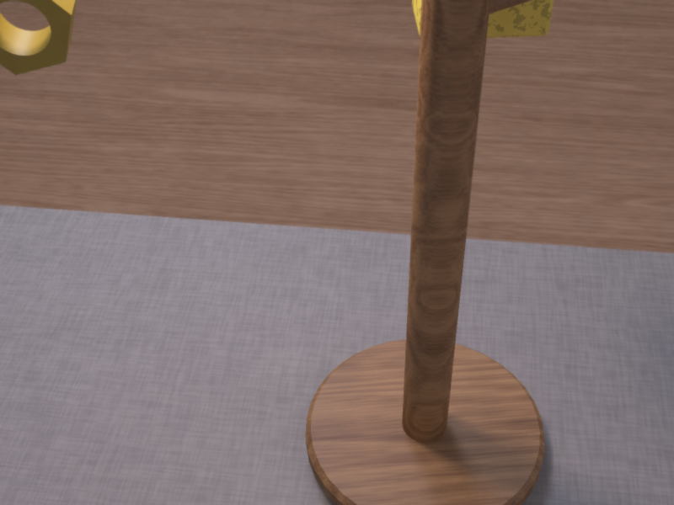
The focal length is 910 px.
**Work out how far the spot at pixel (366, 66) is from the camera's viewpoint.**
7.6 feet.

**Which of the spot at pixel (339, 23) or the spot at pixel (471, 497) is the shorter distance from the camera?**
The spot at pixel (471, 497).

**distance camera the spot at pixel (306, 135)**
6.8 feet.

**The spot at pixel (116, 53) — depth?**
7.8 feet.

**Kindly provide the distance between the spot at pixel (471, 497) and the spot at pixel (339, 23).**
7.0 feet.

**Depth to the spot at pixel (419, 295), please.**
1.4 feet.

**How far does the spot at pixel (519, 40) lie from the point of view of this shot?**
7.8 feet.

